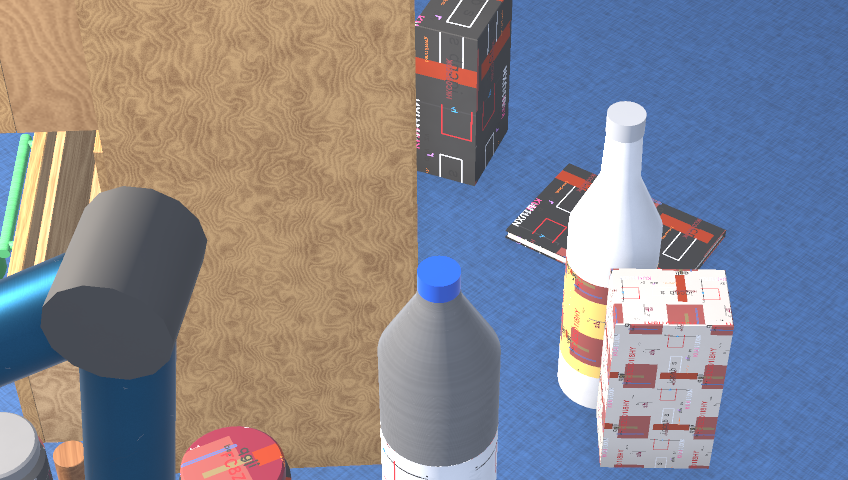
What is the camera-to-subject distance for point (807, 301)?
1.529 m

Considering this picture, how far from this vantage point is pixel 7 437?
125.7cm

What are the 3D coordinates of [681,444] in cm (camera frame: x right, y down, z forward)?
(21.4, 17.0, 136.5)

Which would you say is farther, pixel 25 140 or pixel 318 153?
pixel 25 140

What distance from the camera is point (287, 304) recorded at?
1.255m

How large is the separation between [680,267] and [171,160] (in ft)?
1.913

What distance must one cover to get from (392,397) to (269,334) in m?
0.153

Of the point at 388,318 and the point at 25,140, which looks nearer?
the point at 388,318

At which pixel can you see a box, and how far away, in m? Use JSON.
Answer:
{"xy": [662, 367], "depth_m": 1.301}

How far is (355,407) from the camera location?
1341 mm

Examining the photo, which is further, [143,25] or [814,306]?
[814,306]

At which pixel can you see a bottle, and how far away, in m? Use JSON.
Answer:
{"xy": [602, 245], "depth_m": 1.307}

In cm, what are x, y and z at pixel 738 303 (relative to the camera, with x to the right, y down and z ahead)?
(29.2, 5.9, 152.8)

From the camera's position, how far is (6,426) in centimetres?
126.5

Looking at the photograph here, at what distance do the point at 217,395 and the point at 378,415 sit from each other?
133mm

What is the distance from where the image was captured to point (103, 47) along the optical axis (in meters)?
1.081

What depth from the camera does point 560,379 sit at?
1.449 metres

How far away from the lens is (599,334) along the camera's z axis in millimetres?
1371

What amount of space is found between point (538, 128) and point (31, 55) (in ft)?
2.338
